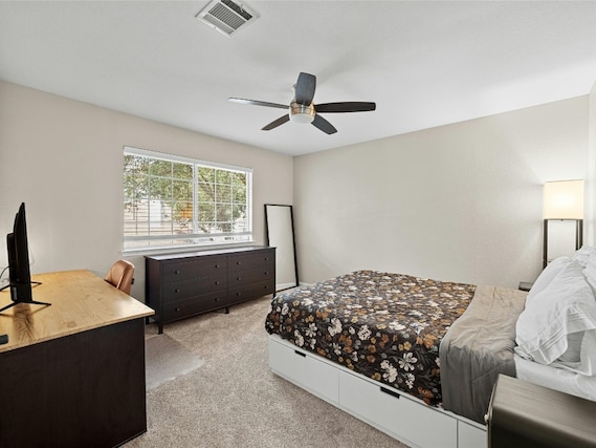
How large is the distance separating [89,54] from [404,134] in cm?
373

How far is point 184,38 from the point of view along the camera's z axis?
6.62ft

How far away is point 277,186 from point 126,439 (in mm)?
4218

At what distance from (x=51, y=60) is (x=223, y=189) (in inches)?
100

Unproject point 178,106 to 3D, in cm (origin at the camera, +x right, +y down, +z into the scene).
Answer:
(-133, -131, 322)

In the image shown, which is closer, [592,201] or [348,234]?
[592,201]

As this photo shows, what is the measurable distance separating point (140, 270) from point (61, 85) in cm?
208

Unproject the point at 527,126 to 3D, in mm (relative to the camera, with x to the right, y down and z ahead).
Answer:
(2619, -1112, 3210)

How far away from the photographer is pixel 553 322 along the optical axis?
1265mm

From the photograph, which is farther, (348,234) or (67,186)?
(348,234)

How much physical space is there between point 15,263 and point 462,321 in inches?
115

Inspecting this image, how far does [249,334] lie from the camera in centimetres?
330

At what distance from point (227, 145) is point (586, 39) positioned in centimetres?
407

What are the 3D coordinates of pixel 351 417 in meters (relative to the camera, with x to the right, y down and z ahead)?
(0.37, 1.32, 1.95)

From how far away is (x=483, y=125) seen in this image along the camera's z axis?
138 inches

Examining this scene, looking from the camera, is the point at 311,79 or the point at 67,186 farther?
the point at 67,186

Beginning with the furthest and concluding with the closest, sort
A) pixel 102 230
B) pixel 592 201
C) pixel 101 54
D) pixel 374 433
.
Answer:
pixel 102 230 > pixel 592 201 > pixel 101 54 > pixel 374 433

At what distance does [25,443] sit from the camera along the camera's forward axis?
1411mm

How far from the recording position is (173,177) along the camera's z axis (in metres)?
3.97

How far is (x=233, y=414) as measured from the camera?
6.48 feet

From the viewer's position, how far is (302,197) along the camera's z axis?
553 centimetres

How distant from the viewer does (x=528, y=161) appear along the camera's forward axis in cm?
321

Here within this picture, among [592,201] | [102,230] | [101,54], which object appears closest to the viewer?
[101,54]
